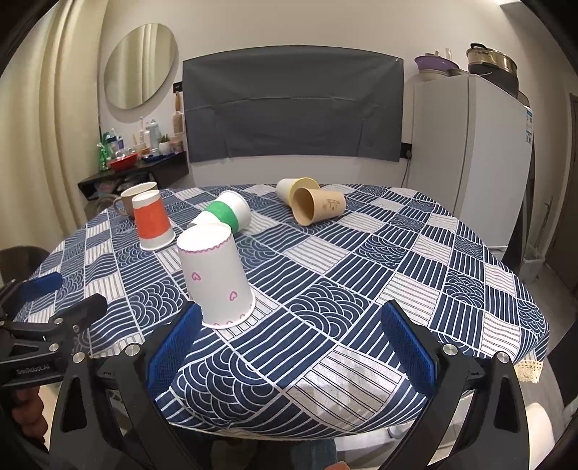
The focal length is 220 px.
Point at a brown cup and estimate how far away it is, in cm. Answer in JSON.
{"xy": [320, 209], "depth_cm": 37.8}
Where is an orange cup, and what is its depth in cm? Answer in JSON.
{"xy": [155, 232], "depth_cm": 32.8}
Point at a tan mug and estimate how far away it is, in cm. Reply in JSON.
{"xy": [127, 195], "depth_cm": 44.0}
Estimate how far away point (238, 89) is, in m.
0.904
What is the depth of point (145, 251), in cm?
33.2
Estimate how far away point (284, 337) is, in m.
0.202
